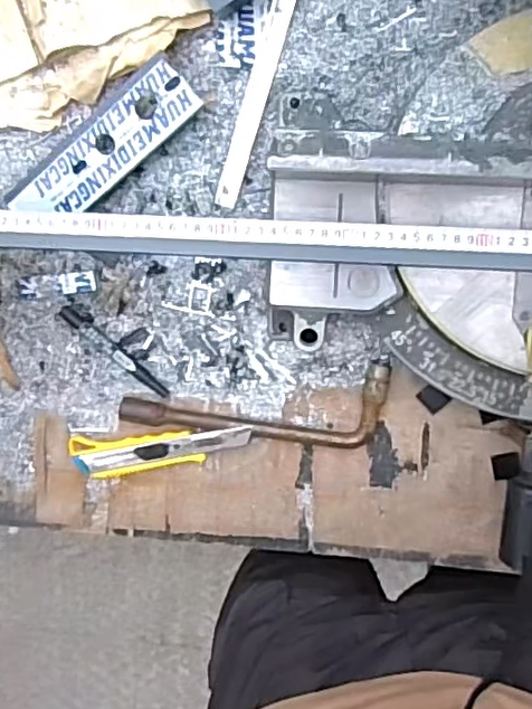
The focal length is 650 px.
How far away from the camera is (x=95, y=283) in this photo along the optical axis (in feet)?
2.090

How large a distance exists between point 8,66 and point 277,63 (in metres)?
0.265

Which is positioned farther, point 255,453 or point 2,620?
point 2,620

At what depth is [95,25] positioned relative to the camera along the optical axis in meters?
0.593

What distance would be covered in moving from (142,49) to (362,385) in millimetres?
369

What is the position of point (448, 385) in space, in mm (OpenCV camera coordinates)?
(156, 26, 558)

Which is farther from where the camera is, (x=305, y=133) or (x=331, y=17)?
(x=331, y=17)

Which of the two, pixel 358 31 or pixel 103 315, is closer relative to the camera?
pixel 358 31

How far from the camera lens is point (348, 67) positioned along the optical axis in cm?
56.5

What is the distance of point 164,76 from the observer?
571mm

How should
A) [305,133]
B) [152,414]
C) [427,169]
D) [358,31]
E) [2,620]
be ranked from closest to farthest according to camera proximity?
[427,169], [305,133], [358,31], [152,414], [2,620]

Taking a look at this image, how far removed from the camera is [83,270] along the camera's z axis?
64.1cm

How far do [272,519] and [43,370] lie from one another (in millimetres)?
274

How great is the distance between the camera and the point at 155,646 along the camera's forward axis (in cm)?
146.9

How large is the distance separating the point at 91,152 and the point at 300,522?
0.407m

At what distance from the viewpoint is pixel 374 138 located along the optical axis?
0.496m

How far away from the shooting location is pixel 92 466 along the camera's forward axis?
65.0cm

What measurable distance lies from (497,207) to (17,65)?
467 millimetres

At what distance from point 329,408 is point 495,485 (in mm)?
169

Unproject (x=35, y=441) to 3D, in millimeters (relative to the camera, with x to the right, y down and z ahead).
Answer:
(-234, 87, 665)

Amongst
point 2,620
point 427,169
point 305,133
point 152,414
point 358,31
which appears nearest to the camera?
point 427,169

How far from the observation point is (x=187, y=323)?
2.077 feet

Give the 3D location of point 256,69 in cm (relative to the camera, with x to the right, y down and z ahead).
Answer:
(-0.9, -26.0, 58.3)
